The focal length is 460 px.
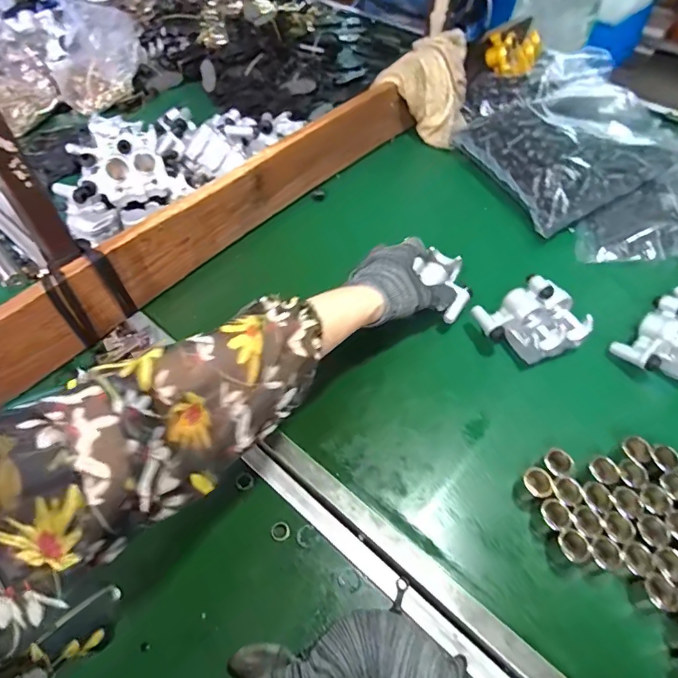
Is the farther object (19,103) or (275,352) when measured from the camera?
(19,103)

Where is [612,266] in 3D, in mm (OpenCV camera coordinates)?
(346, -91, 584)

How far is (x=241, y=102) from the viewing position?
2.685 ft

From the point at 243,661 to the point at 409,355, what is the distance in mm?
312

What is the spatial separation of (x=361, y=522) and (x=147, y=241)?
0.355 m

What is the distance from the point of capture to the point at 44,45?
2.634ft

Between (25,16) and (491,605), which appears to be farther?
(25,16)

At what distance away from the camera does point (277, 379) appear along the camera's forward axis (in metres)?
0.335

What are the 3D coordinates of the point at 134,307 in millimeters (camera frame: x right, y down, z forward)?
(-232, -35, 525)

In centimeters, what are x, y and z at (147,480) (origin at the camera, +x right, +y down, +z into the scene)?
(-10.3, 7.6, 24.9)

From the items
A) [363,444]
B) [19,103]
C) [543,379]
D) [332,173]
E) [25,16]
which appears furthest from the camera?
[25,16]

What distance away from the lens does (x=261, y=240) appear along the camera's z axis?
0.608m

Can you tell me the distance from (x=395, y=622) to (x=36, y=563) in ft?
0.806

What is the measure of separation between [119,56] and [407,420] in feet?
2.746

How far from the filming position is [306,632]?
36.0 cm

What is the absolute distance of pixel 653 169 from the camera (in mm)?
621

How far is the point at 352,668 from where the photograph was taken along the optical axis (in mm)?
319

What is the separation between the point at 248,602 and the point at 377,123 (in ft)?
2.093

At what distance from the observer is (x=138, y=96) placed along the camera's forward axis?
82.6cm

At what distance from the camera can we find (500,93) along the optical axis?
0.761 m

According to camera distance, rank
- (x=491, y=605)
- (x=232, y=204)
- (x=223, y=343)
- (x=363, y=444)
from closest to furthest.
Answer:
(x=223, y=343) < (x=491, y=605) < (x=363, y=444) < (x=232, y=204)

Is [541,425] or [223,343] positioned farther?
[541,425]

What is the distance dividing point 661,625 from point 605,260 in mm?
412
